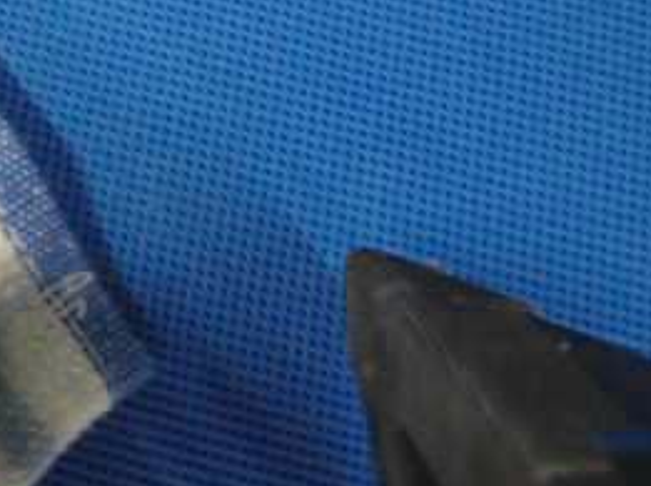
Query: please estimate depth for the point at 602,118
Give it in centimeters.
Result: 18.4cm
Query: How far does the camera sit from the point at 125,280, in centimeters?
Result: 17.2cm
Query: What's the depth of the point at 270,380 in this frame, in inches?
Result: 6.7in
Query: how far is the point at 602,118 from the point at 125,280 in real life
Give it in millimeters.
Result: 56mm
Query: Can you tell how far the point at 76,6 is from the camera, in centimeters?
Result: 18.0cm
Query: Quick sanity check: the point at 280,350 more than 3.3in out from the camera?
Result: yes
